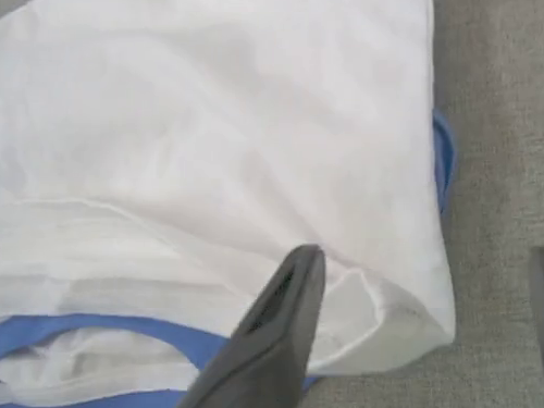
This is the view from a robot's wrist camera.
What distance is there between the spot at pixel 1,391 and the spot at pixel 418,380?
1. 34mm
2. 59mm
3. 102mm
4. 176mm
4
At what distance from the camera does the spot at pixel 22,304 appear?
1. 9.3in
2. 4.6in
1
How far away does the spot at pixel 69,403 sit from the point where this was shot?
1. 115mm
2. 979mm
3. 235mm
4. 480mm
3
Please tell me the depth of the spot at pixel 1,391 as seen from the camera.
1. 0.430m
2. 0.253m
2
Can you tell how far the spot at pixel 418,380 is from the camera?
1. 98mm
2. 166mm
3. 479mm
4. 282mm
2
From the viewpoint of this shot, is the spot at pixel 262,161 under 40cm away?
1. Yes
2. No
1
